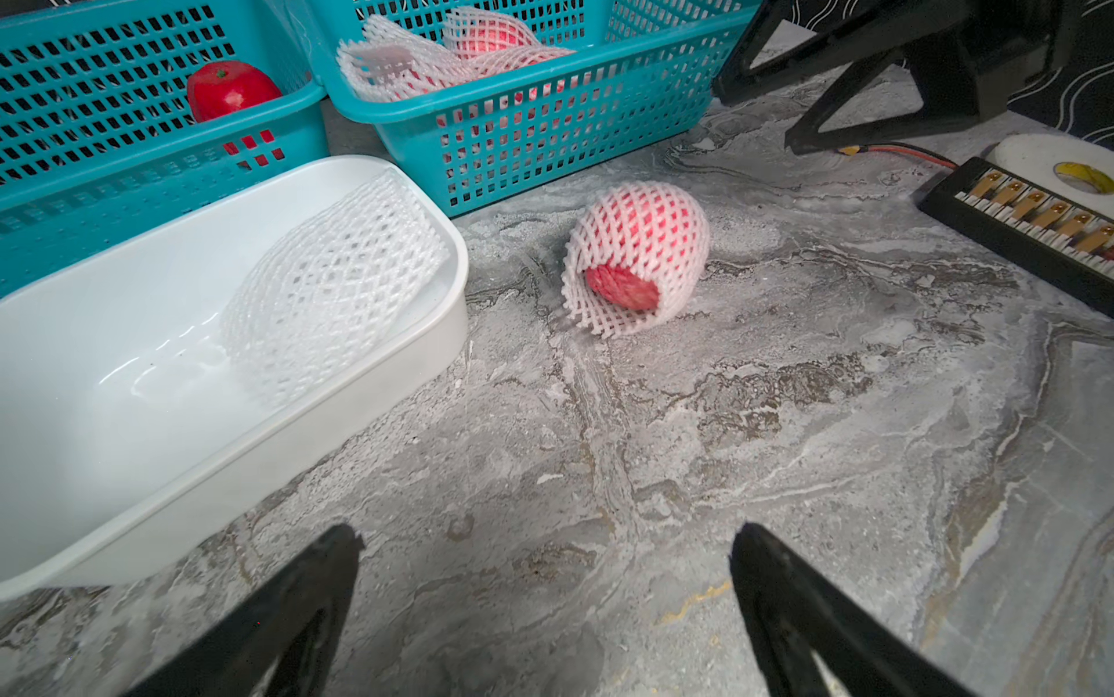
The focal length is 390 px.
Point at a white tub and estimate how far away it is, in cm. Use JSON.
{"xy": [141, 451], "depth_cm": 22.3}
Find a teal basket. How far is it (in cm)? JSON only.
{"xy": [110, 163], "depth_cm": 19.8}
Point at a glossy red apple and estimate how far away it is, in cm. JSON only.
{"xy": [230, 85], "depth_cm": 31.9}
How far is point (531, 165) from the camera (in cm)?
31.2
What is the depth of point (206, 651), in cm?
6.0
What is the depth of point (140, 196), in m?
0.224
